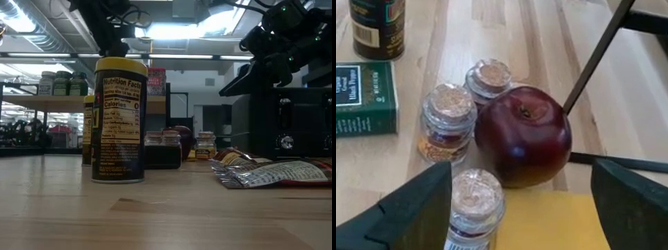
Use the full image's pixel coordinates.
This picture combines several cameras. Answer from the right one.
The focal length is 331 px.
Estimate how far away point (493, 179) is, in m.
0.197
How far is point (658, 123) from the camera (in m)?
0.352
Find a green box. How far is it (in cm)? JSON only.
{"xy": [337, 100], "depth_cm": 24.0}
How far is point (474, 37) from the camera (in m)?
0.378
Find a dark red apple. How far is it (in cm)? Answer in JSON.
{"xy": [522, 137], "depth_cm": 21.2}
